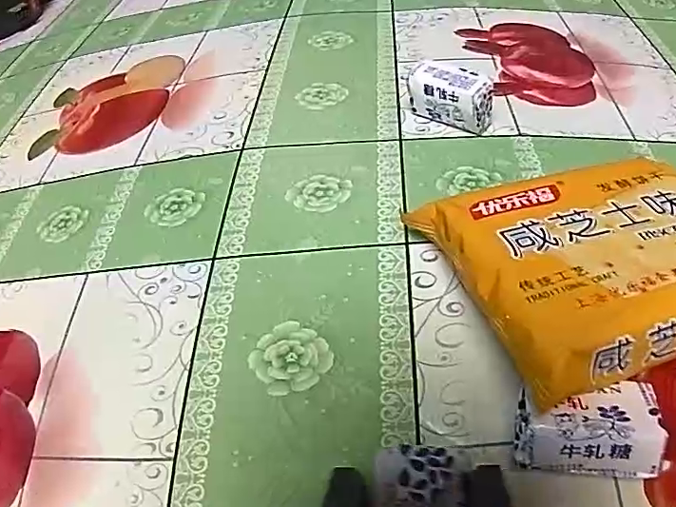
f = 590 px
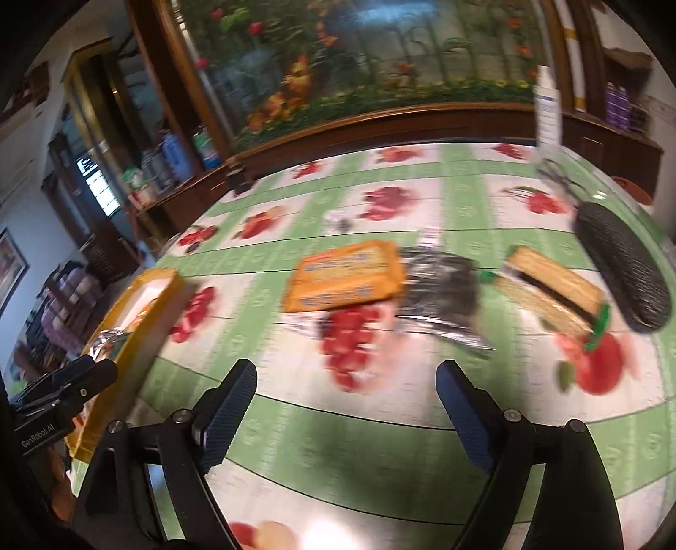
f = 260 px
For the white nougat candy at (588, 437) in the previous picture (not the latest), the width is 1.8 cm.
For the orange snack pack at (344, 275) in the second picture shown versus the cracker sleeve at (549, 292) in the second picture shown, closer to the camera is the cracker sleeve.
